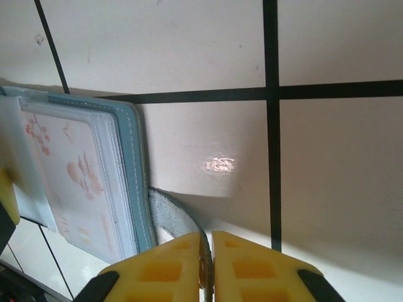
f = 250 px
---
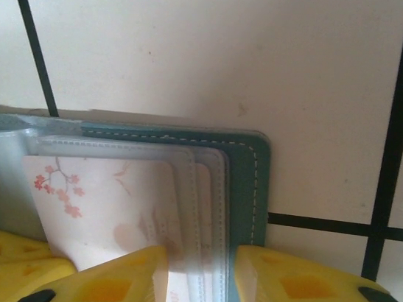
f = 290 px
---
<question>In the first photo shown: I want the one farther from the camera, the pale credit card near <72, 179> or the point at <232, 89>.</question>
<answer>The pale credit card near <72, 179></answer>
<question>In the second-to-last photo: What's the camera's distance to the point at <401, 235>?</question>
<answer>2.9 inches</answer>
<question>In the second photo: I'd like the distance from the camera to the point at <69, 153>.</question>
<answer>3.5 inches</answer>
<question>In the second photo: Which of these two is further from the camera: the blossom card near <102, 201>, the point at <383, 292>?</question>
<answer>The blossom card near <102, 201></answer>
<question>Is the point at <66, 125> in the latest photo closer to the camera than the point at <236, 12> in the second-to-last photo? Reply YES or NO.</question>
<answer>NO</answer>
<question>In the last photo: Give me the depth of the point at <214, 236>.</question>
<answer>3.4 inches</answer>
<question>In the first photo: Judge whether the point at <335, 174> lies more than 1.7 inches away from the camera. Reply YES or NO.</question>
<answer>YES</answer>
